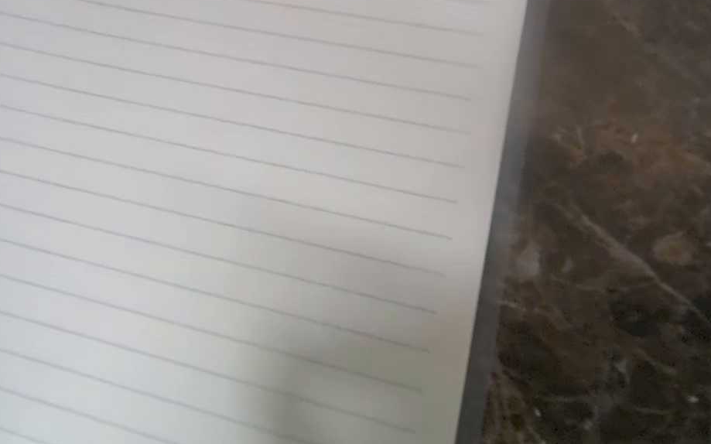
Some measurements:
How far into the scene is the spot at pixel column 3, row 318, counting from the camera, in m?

0.144 meters.

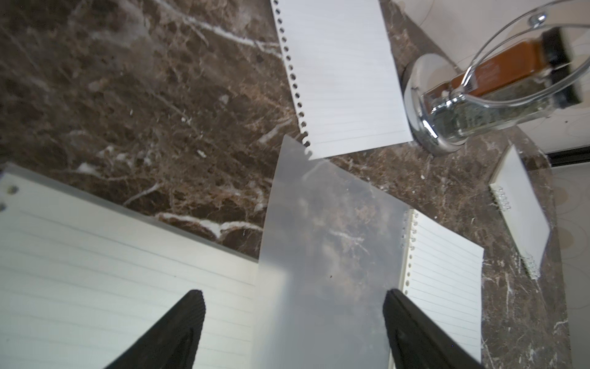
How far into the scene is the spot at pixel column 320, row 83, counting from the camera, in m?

0.228 meters.

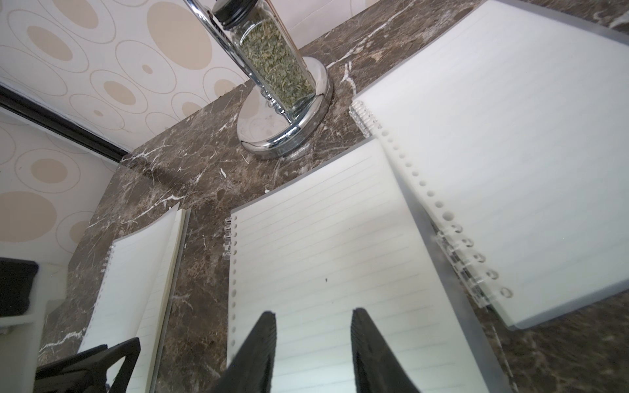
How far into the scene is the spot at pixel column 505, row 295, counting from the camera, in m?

0.118 meters.

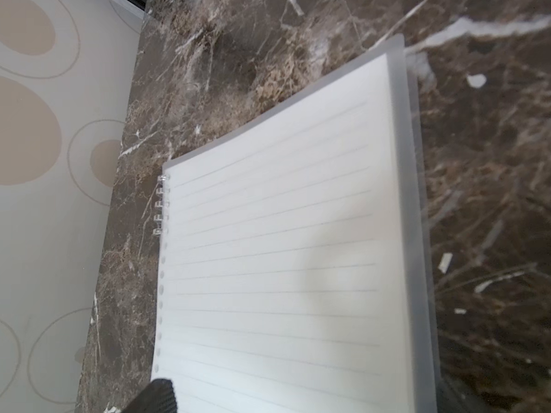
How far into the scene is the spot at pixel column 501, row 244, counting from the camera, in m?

0.088 meters.

